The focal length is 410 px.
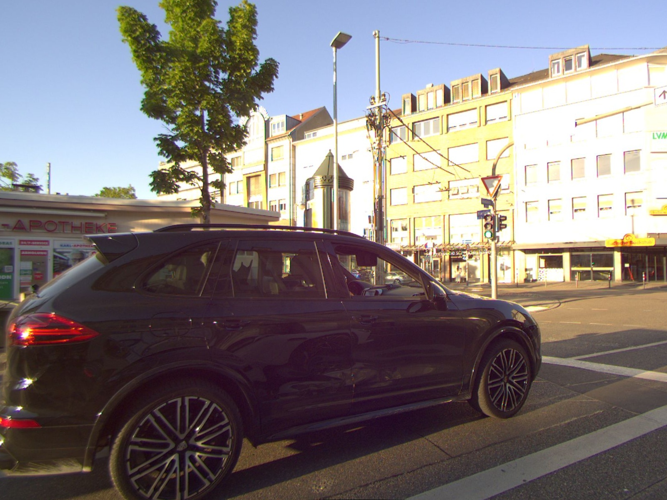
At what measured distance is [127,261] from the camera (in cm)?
254

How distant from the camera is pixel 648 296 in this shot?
15.5 meters

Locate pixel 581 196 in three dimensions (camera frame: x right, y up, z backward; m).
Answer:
(20.06, 4.19, -31.97)

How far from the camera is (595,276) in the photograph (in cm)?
3123

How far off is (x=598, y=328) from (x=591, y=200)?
27760 millimetres

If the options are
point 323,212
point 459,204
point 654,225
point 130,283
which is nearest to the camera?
point 130,283

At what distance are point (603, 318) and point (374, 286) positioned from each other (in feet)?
28.7

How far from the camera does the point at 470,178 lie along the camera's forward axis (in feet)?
124

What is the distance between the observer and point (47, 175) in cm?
3876

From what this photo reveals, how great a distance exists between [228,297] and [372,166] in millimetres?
14726

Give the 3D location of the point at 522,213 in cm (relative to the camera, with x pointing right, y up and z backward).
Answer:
(1642, 299, -3458)

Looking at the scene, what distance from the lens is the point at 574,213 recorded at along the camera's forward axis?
32266 mm

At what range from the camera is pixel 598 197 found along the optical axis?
1230 inches

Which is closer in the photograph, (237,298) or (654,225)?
(237,298)

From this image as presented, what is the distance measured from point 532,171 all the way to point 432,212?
10161mm

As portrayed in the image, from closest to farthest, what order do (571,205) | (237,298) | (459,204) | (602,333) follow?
(237,298), (602,333), (571,205), (459,204)

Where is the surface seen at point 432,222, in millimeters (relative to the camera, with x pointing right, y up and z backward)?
(9802, 2594, -40114)

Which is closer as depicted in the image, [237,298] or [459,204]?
[237,298]

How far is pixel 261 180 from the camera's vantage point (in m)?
54.2

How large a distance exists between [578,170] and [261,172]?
3663cm

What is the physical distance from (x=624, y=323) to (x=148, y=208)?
1685 cm

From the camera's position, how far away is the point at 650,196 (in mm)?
29123

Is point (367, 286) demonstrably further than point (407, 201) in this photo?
No
